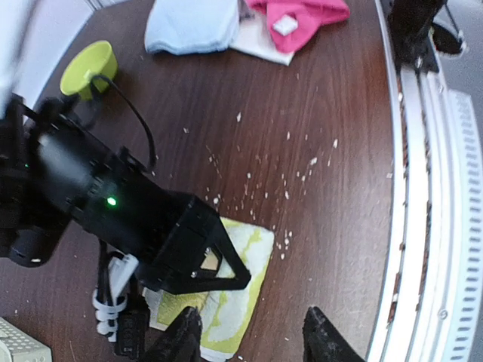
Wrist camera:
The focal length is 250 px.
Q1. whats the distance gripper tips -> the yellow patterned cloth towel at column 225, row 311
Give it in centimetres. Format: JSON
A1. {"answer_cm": 15.0}

